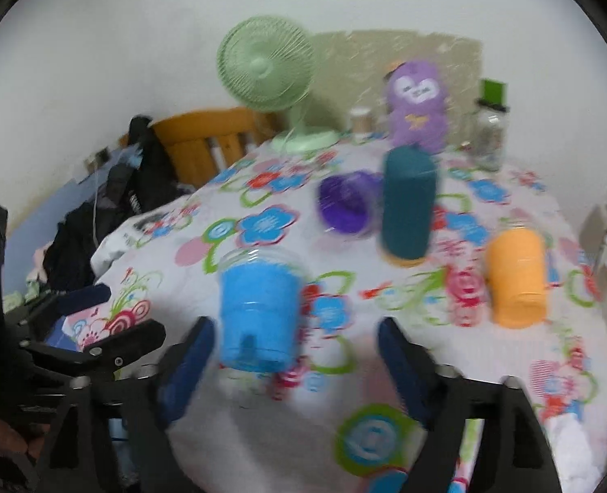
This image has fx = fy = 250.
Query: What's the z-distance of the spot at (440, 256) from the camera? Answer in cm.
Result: 24.8 cm
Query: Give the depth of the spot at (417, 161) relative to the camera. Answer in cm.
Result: 19.2 cm
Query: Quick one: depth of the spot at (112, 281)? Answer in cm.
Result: 29.6 cm
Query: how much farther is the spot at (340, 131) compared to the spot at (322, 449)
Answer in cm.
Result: 50.4 cm
